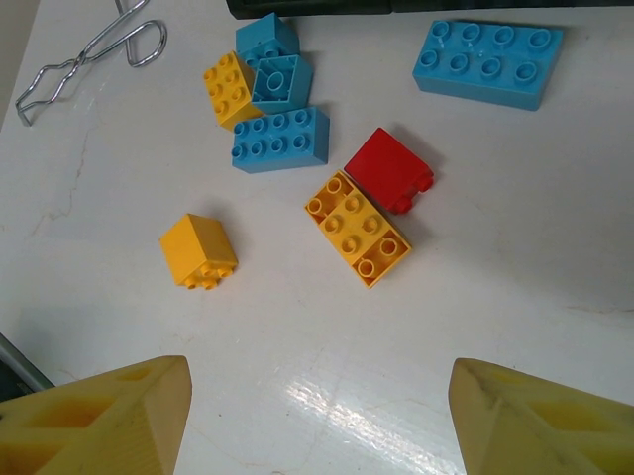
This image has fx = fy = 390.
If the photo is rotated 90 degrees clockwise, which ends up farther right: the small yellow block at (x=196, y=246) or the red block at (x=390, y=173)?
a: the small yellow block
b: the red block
b
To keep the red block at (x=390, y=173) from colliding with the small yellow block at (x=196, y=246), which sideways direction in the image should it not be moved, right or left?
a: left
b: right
a
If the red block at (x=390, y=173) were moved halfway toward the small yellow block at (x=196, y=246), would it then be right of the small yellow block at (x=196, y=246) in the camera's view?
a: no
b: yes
b
